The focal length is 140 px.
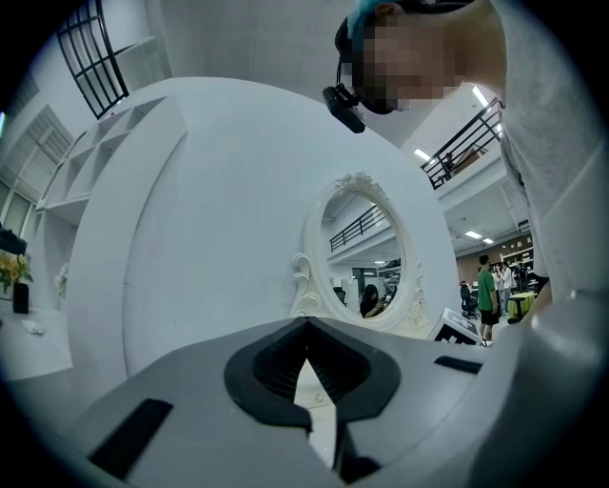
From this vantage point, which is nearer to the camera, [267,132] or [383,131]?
[267,132]

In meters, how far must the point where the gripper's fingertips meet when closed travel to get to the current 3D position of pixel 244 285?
0.40

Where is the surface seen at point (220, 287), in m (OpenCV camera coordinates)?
(-0.276, 0.143, 0.425)

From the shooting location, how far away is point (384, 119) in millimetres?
2856

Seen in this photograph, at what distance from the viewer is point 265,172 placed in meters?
0.57

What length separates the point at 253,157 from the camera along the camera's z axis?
1.892 feet

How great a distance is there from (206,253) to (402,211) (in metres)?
0.97

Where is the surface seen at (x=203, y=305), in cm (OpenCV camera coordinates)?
(-33.2, 20.3, 39.6)

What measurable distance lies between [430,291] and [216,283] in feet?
3.48

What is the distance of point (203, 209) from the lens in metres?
0.47

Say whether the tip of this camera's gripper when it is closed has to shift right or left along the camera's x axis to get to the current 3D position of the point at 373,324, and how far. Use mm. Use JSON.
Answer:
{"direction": "right", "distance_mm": 260}

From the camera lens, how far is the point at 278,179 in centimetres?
57.5

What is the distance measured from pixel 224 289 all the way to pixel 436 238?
1.27 meters

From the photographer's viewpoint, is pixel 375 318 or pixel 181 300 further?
pixel 375 318

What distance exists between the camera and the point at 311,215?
53.8cm

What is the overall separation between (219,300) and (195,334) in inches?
5.86

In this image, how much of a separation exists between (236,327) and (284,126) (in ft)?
3.24

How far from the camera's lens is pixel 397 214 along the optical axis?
0.66 m

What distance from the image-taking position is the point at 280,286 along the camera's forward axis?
47.3cm

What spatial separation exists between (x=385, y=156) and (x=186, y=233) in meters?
1.25

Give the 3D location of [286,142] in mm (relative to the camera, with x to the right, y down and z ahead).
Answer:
(-87, -521, 645)

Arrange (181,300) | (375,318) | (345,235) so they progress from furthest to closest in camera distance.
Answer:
1. (345,235)
2. (375,318)
3. (181,300)

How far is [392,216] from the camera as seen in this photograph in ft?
2.20

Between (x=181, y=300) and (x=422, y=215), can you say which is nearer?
(x=181, y=300)

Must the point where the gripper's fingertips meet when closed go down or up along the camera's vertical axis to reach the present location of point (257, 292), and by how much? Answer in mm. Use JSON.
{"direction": "down", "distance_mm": 107}

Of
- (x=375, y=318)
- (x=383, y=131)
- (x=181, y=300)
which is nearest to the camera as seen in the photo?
(x=181, y=300)

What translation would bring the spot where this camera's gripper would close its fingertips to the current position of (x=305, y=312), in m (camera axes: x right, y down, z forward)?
(-0.002, 0.165, 0.323)
